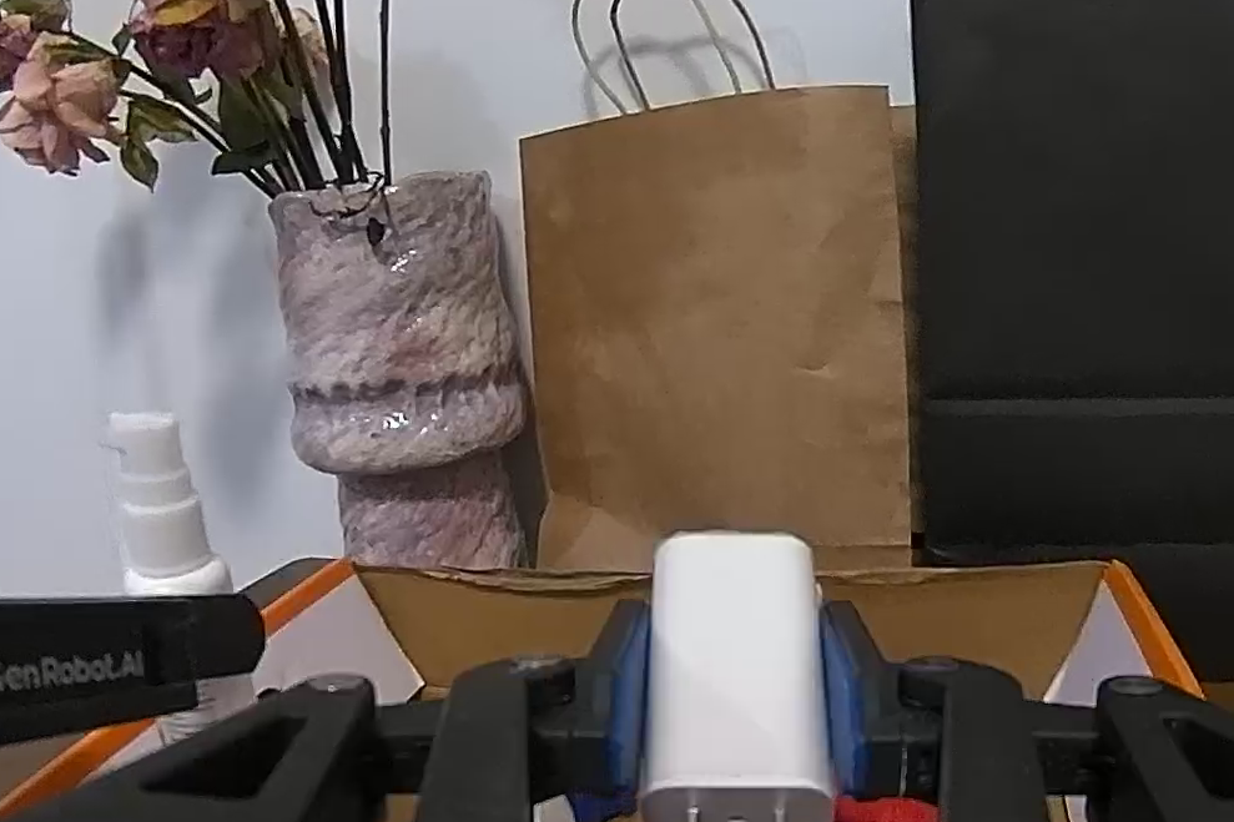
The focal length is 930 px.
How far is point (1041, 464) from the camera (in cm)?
37.0
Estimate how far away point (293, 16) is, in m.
0.418
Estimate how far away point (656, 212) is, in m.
0.453
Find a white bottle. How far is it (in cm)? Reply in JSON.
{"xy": [167, 556], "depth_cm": 18.2}
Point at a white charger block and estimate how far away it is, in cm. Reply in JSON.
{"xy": [735, 759], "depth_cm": 10.1}
